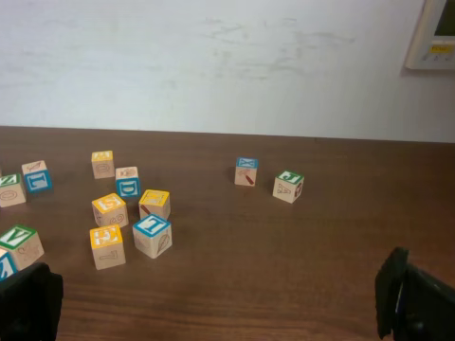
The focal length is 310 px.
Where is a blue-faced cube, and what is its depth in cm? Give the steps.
Position in the image: (38, 181)
Opposite edges: (33, 162), (40, 190)
Apparent span = sqrt((40 - 33)**2 + (190 - 162)**2) = 29 px
Actual span ~ 4.2 cm
Depth = focal length * actual span / apparent span = 310 * 4.2 / 29 = 44.9 cm
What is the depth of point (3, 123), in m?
0.641
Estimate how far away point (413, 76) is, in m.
0.558
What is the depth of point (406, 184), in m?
0.476
